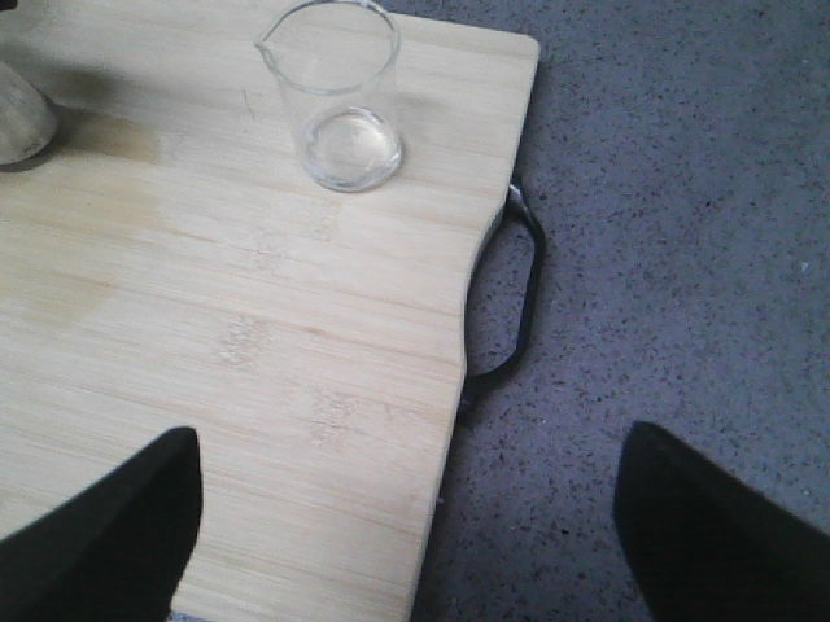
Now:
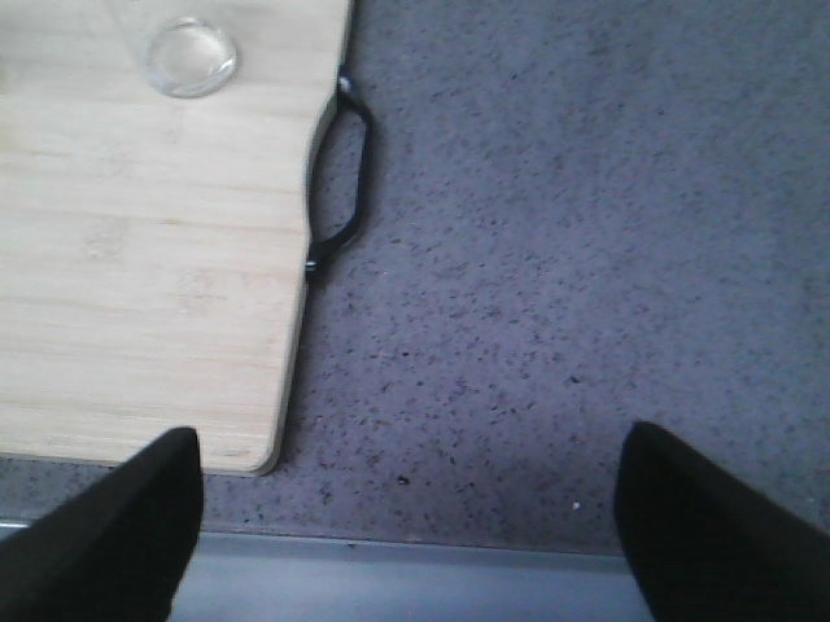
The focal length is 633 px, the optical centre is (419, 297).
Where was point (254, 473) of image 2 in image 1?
out of view
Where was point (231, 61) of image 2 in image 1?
[395, 157]
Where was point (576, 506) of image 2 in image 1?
out of view
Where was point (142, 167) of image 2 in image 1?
[289, 264]
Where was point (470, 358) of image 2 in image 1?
hidden
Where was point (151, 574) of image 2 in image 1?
on the gripper
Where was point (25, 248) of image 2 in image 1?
[153, 341]
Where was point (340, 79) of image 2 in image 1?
[511, 189]
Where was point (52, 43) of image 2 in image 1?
[213, 117]
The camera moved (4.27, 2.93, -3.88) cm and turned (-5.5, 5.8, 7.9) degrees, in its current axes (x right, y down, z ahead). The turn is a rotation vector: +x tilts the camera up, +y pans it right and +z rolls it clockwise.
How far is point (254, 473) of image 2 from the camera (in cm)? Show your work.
Match in image 1: out of view, so can't triangulate
Depth ≈ 24.1 cm
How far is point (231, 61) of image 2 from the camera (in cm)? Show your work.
Match in image 1: (395, 157)
Lens distortion: small
With the camera's turn undone = (395, 157) rotated by (5.5, -5.8, -7.9) degrees = (305, 99)
Parallax in x = 305 - 231 = 74 px
Pixels from centre = 305 - 419 = -114 px
Depth = (focal length * move right - pixels from centre * move ahead) / parallax = (633 * 4.27 - (-114) * (-3.88)) / 74 = (2702.91 - 442.32) / 74 = 2260.59 / 74 = 30.5 cm
